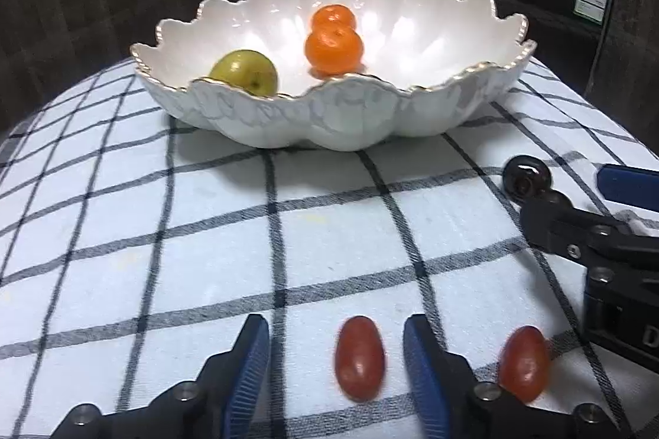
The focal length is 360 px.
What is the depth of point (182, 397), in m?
0.073
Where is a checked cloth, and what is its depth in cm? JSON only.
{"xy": [118, 240], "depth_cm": 17.3}
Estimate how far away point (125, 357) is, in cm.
12.7
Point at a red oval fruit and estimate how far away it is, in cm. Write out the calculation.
Location: (357, 358)
Edge pixels: (334, 358), (385, 358)
Apparent size = 385 - 334 = 51 px
Actual size ≈ 1.7 cm
Distance from the camera = focal length · actual size / apparent size = 360 · 1.7 / 51 = 12.0 cm
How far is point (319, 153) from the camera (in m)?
0.213
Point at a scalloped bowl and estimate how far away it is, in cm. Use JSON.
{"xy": [440, 54], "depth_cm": 28.3}
